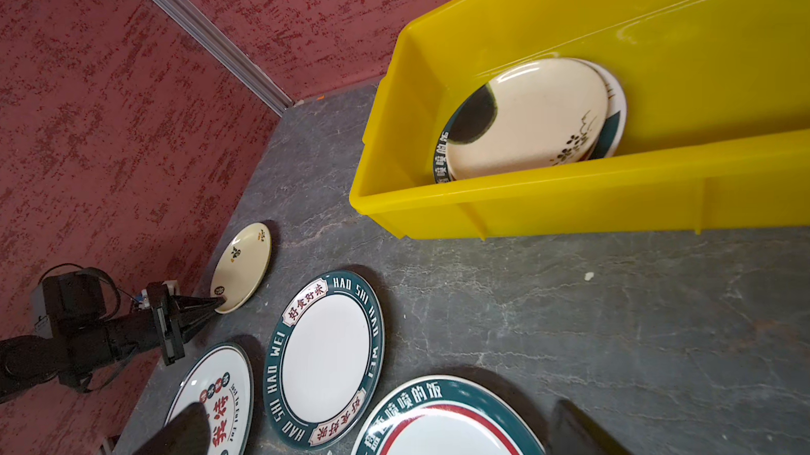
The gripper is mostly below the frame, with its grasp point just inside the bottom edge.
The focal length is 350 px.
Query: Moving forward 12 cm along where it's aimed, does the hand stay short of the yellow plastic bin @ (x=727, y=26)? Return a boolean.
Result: True
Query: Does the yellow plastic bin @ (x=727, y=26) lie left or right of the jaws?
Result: Right
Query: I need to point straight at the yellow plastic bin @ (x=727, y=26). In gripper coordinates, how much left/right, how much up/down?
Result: Right by 29.2 cm / up by 10.1 cm
